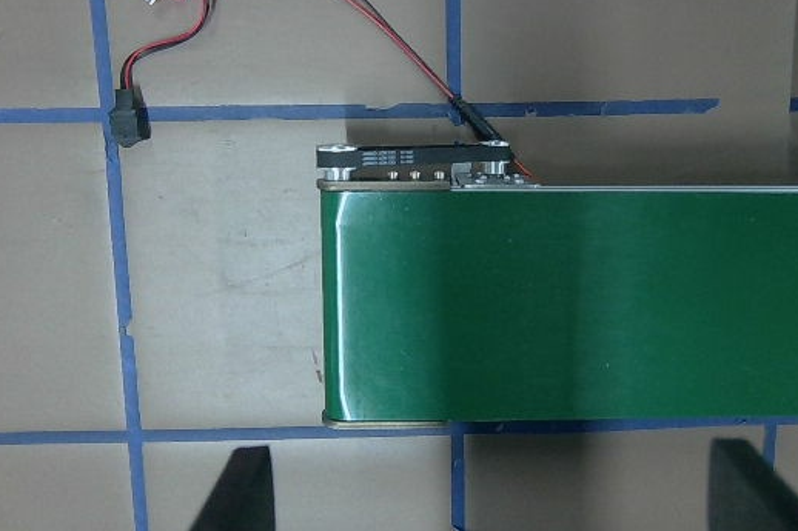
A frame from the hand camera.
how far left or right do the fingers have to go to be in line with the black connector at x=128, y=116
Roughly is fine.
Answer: Left 215mm.
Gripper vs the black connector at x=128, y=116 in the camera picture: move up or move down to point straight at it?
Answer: Up.
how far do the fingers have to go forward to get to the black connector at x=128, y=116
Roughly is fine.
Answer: 325mm.
